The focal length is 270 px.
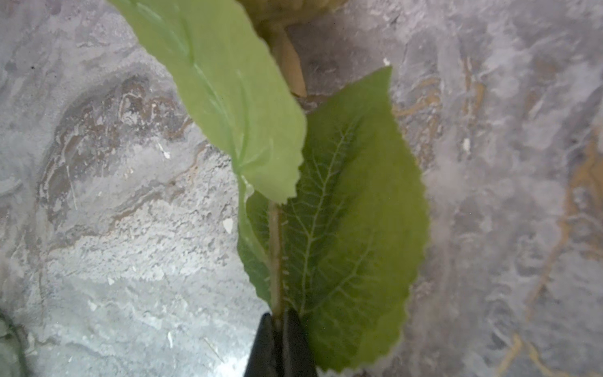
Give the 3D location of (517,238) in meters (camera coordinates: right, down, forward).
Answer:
(0.065, 0.014, 0.089)

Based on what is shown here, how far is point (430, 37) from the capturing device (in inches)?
3.77

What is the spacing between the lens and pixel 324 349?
0.09 meters

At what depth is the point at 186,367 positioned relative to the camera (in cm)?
12.3

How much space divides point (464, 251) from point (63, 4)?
0.25m

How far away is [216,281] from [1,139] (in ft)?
0.66

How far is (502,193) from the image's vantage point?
90 mm

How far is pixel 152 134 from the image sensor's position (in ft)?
0.43

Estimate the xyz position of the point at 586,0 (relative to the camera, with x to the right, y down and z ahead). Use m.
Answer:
(0.083, -0.052, 0.084)

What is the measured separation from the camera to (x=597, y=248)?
0.275ft

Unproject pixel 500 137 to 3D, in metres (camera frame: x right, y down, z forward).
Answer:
(0.062, -0.015, 0.090)

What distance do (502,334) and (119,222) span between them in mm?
166

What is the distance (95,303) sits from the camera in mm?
142

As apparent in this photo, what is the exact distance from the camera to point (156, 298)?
0.423 feet

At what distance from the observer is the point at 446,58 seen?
94 millimetres

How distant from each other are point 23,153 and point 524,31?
10.60 inches

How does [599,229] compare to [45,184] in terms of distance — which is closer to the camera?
[599,229]

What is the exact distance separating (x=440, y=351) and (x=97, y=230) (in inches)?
6.55

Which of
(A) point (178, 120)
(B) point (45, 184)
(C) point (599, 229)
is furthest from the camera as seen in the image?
(B) point (45, 184)

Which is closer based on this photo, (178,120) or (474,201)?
(474,201)

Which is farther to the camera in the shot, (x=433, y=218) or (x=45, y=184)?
(x=45, y=184)

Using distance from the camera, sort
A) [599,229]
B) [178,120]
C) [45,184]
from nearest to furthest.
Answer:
[599,229], [178,120], [45,184]

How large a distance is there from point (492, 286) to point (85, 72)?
0.22 metres
